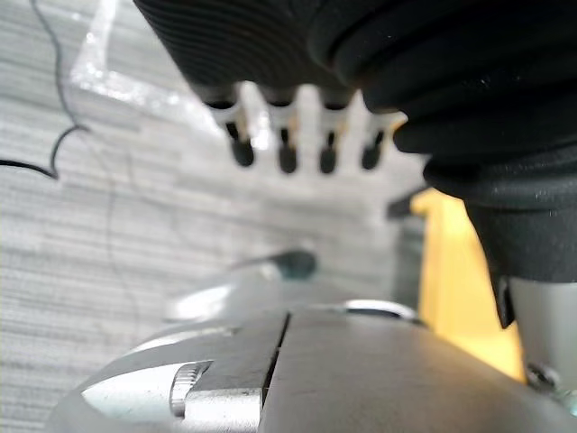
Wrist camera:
**The floor at pixel [72, 225] is how far from the camera? Reply in plain English.**
It's about 47.0 cm away.

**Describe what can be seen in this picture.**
A close-up view shows black, ribbed robotic parts with four dark-tipped prongs above smooth silver-grey metal parts, with a blurry grey streaked floor, a thin dark cable and a yellow-orange object in the background.

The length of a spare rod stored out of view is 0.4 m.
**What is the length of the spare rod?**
0.4 m

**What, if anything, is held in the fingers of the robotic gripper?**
Nothing appears to be held in the gripper's fingers.

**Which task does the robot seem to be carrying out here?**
No clear task can be made out, as the robot doesn't appear to be handling anything.

**Length of the straight line joining the floor at pixel [72, 225] and the spot at pixel [257, 215]? Reply in plain English.**
Estimated: 32.0 cm.

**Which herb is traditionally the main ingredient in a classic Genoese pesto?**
Basil

